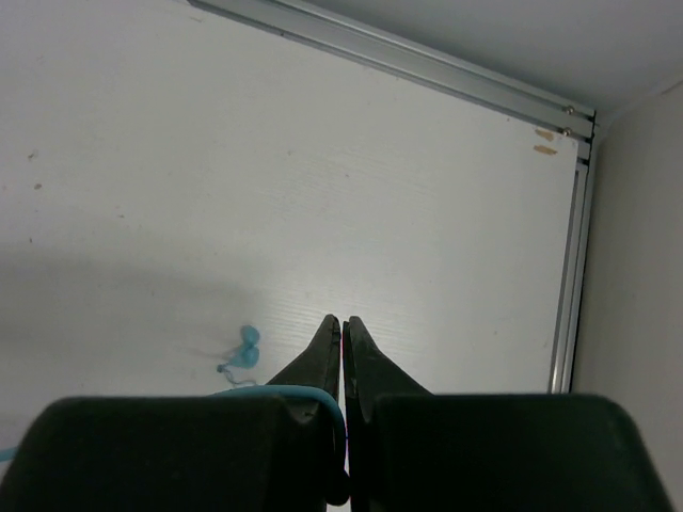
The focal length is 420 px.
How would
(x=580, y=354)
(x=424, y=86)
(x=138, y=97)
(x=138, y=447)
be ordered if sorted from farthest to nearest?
(x=580, y=354)
(x=424, y=86)
(x=138, y=97)
(x=138, y=447)

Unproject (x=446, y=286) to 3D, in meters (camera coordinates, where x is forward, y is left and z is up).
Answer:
(0.439, -0.104, -0.029)

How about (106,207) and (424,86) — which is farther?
(424,86)

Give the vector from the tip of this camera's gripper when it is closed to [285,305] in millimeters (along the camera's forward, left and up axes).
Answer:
(248, 56, -21)

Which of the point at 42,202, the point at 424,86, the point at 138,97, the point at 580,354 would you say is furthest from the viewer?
the point at 580,354

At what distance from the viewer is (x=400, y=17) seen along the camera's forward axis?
46.1 centimetres

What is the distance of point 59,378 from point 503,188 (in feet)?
1.533

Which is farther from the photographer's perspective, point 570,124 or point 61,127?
point 570,124

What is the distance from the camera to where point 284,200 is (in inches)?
15.98

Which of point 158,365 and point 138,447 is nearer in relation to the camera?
point 138,447

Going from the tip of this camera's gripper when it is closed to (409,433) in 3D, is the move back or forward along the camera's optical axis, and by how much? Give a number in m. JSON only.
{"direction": "back", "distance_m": 0.116}

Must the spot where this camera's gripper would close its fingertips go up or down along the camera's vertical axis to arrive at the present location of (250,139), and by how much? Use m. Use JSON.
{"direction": "up", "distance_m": 0.139}

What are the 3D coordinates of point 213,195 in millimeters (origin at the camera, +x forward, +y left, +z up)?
(390, 123, 59)

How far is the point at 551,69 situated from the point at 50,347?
59.3 centimetres

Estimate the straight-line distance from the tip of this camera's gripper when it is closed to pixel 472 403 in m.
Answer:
0.116

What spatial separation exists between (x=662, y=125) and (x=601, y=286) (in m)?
0.196

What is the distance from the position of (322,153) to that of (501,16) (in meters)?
0.237

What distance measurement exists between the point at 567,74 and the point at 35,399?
2.088 feet

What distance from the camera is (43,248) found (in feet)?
1.153

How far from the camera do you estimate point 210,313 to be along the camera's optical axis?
38.0 centimetres

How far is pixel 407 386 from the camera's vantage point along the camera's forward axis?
0.084 metres

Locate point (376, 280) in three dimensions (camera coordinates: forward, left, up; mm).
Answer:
(421, -29, -21)

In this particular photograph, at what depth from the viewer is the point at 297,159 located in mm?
413

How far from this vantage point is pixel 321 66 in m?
0.428

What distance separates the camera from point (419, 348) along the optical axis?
42.6 cm

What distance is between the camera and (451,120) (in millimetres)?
460

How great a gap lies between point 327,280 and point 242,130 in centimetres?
16.5
